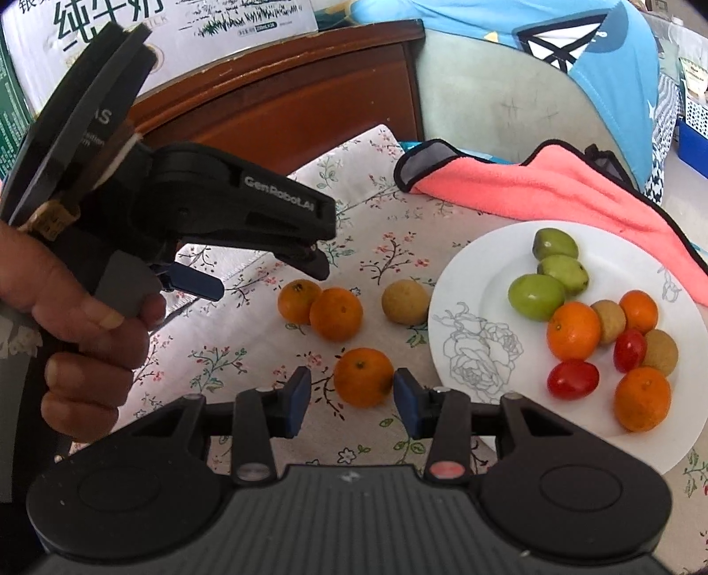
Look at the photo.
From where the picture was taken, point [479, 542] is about 4 cm away.
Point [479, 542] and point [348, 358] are 13 cm apart.
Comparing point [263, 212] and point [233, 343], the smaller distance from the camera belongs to point [263, 212].
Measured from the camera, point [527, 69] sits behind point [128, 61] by 18 cm.
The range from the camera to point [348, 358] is 17 cm.
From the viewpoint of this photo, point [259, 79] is 26 cm away.
